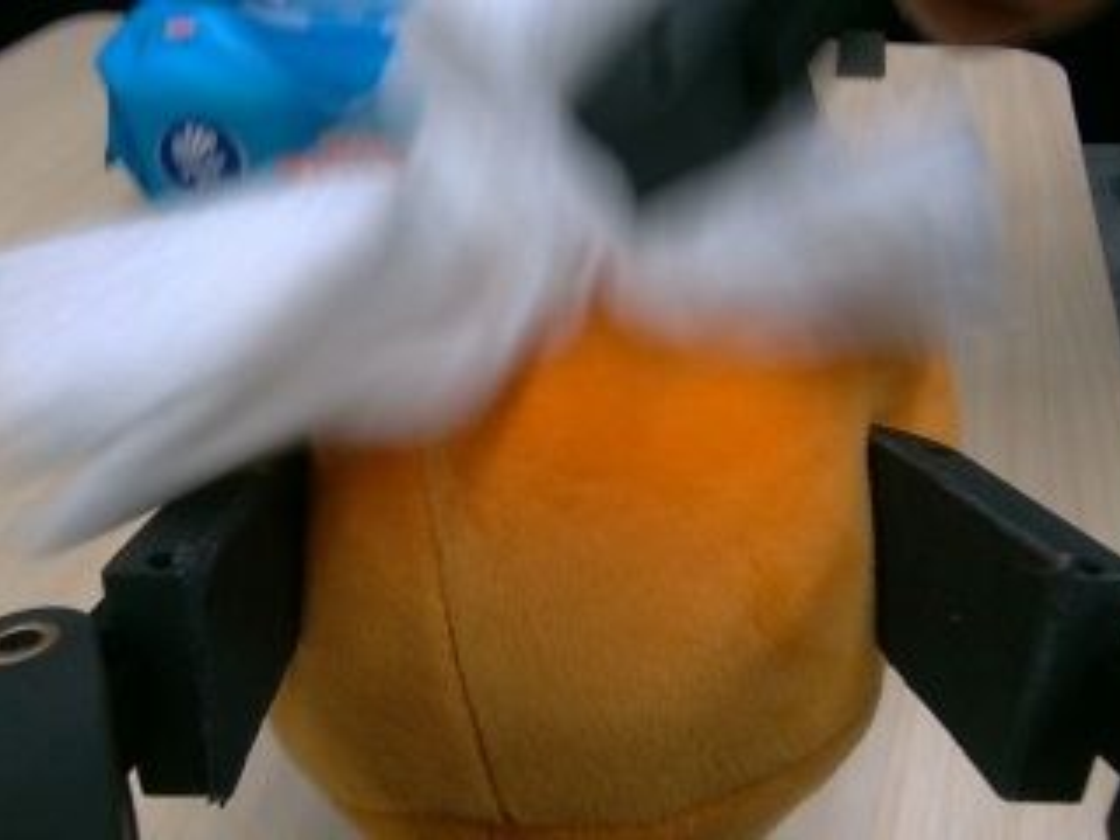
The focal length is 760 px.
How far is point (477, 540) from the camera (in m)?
0.073
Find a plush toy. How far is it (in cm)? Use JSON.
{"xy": [586, 379], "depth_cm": 8.3}
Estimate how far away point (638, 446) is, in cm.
8.3
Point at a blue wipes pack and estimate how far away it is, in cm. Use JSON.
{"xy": [239, 78], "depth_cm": 27.1}
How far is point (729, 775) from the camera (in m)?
0.079
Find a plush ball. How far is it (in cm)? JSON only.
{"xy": [586, 670], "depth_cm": 7.2}
